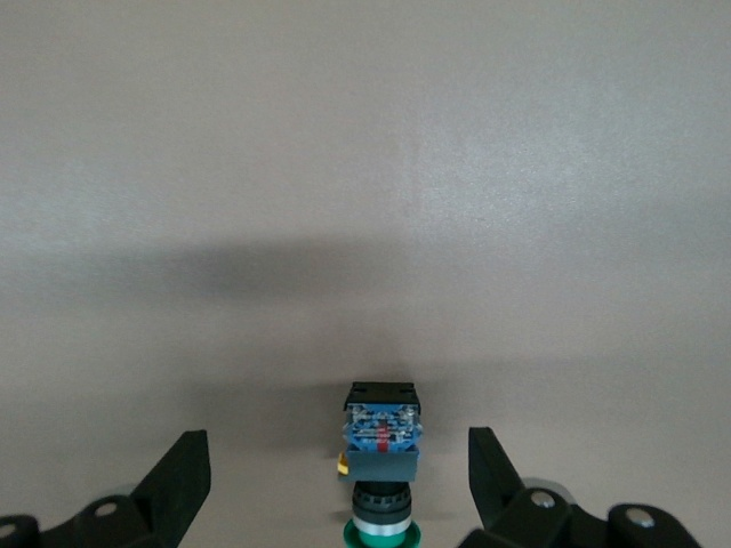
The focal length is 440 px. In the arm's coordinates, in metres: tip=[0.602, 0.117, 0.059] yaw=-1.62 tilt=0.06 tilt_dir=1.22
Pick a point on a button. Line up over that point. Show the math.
Button: at (384, 457)
Going straight down, the gripper lands at: (348, 398)
Offset right in the picture ≈ 0.016 m
Offset up in the picture ≈ -0.024 m
Picture right, in the arm's axes = (cos(yaw), sin(yaw)) = (cos(-1.62), sin(-1.62)) = (-0.049, -0.999)
Picture up, in the arm's axes = (-sin(yaw), cos(yaw)) = (0.999, -0.049)
Move = offset right × picture right + offset up × picture up = 0.016 × (-0.049, -0.999) + (-0.024) × (0.999, -0.049) = (-0.025, -0.015) m
Goal = tip + move = (0.602, 0.117) + (-0.025, -0.015) = (0.577, 0.102) m
Distance to move = √((-0.025)² + (-0.015)²) = 0.029 m
Already lined up (within 0.02 m)? 0.029 ≥ 0.02, so no
